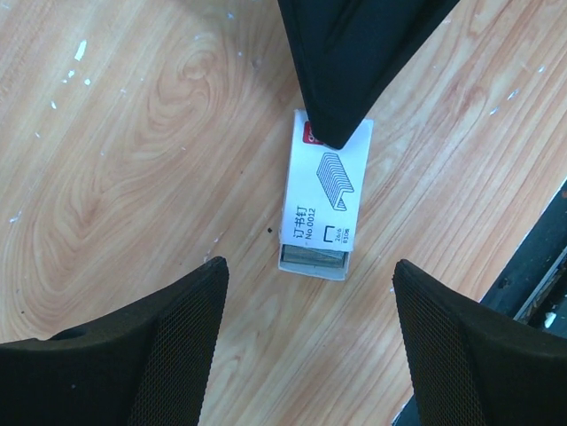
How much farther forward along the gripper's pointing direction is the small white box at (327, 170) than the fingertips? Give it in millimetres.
32
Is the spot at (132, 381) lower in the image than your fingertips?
yes
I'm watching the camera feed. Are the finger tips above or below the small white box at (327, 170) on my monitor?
below
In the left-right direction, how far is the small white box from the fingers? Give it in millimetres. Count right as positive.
6
